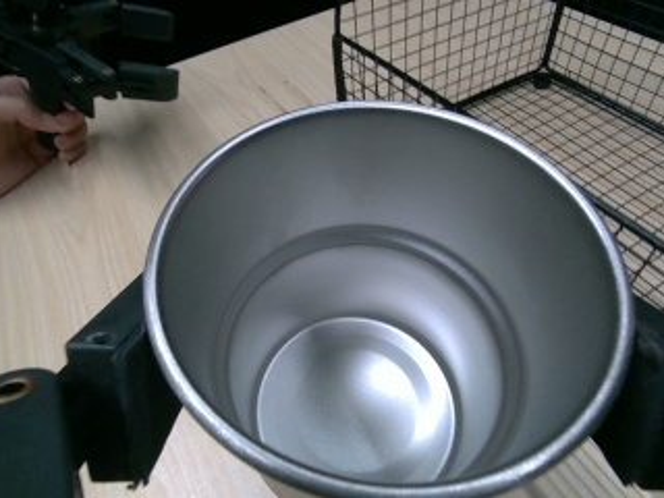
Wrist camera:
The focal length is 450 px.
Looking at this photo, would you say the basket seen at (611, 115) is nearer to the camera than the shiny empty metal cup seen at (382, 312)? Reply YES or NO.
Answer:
NO
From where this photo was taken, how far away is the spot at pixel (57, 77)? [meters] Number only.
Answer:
0.291
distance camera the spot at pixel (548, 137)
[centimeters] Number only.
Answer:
34.9
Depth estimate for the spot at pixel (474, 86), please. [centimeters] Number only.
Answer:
40.7
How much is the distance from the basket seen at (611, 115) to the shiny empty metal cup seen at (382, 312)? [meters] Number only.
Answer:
0.340
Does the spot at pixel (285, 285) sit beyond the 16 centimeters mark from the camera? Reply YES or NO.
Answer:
NO
